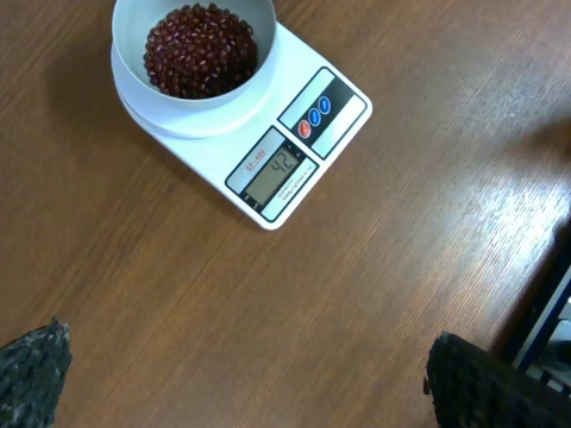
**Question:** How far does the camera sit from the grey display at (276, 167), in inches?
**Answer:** 13.4

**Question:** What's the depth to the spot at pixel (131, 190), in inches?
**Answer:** 13.4

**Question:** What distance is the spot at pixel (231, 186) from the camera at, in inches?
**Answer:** 13.0

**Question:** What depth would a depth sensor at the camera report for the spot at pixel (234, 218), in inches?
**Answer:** 13.7

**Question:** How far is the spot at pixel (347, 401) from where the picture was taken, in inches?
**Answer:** 13.4

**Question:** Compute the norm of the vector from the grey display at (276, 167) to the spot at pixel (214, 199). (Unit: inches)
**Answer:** 2.5

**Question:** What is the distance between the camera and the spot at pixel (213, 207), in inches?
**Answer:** 13.7

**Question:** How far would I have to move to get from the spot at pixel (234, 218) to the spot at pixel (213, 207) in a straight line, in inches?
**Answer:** 0.9

